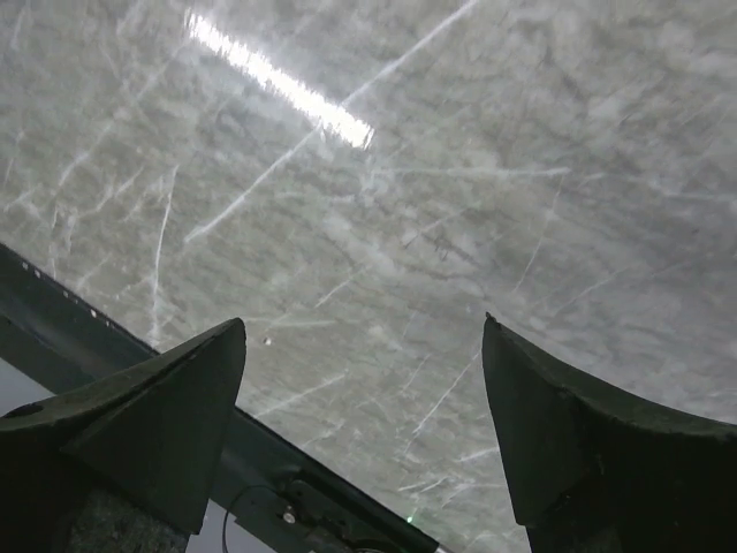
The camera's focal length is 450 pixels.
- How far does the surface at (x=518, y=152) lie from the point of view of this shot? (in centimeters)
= 21
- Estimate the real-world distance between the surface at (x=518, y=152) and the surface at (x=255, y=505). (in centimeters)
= 35
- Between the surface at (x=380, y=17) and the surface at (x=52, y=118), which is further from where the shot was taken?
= surface at (x=52, y=118)
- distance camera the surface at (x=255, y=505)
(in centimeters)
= 38
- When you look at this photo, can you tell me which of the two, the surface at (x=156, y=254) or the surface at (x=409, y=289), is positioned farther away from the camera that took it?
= surface at (x=156, y=254)
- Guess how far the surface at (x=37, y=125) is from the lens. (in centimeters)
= 28
